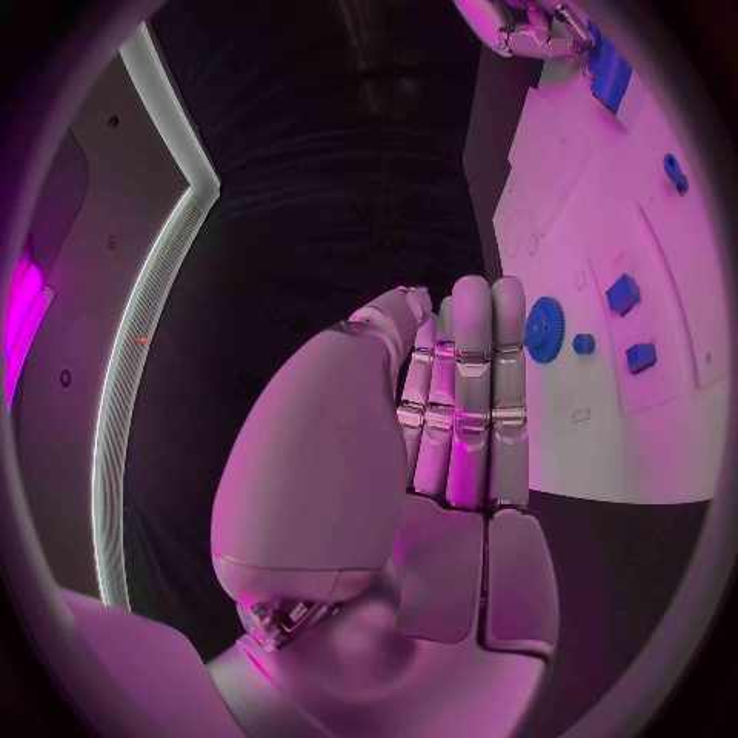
- Pixel (294, 319) farther than pixel (505, 268) by?
- Estimated 473 millimetres.
- what depth is pixel (257, 351) at
- That's 754 millimetres.
- Estimate how far from the lens pixel (326, 308) is.
- 754 millimetres.
- camera distance: pixel (529, 225) less than pixel (446, 194)? (yes/no)
- yes
- Can you estimate how far pixel (505, 268) is from pixel (294, 319)?
- roughly 702 millimetres
- Camera-to-pixel (192, 292) range?
- Depth: 896 millimetres.
- Roughly how far is pixel (257, 351) from pixel (192, 292) in the actual scene?
- Close to 651 millimetres.
